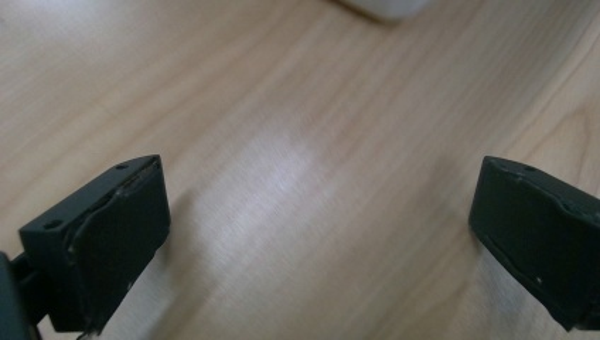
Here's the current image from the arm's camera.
Depth check: which is nearer the camera, the point at (68, 156) or the point at (497, 309)?
(1) the point at (497, 309)
(2) the point at (68, 156)
(1)
Who is nearer to the camera, the point at (576, 81) or the point at (341, 258)?
(1) the point at (576, 81)
(2) the point at (341, 258)
(2)
So how far away from us is the point at (464, 174) in this picture?
(1) 3.3 centimeters
(2) 10.6 centimeters
(3) 5.9 centimeters
(2)
Find the distance between the point at (283, 274) and the camera.
(1) 57.8 centimeters
(2) 9.3 centimeters
(3) 17.2 centimeters
(4) 31.5 centimeters
(2)
How far away from the viewer does the point at (490, 319) sit?
(1) 8.8 centimeters
(2) 4.6 centimeters
(3) 2.4 centimeters
(4) 16.7 centimeters
(1)
